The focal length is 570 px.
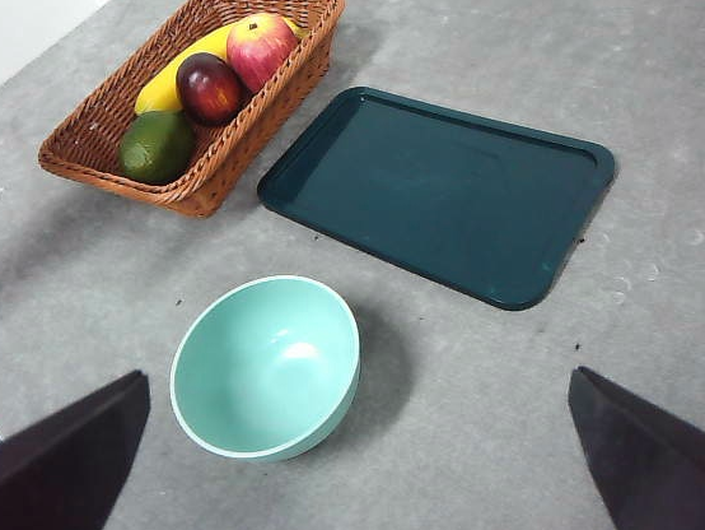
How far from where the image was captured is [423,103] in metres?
0.526

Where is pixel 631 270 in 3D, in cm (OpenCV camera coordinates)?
(18.9, 0.4, 38.8)

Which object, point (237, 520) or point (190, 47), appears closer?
point (237, 520)

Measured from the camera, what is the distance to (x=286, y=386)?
394 mm

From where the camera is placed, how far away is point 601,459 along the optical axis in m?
0.109

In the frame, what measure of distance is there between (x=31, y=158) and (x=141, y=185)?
0.256m

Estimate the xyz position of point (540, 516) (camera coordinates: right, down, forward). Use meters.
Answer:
(0.103, 0.137, 0.318)

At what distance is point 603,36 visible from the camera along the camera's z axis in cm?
53.0

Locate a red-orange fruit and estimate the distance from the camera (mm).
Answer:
(262, 49), 533 mm

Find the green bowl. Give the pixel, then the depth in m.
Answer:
(266, 367), 0.404 m

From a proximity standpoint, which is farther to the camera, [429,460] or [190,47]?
[190,47]

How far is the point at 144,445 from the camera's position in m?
0.402

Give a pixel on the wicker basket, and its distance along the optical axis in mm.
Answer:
(96, 136), 568 mm

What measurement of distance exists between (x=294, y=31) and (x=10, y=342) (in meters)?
0.394

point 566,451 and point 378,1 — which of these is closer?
point 566,451

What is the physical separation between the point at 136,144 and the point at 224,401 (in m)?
0.251

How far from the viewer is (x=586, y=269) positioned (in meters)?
0.397

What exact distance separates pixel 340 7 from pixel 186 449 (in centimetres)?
41.9

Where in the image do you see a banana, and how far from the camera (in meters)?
(160,92), 0.565 meters

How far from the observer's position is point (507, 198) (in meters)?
0.444

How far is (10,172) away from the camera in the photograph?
63.1cm

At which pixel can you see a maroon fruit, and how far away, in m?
[210,87], 0.535 m
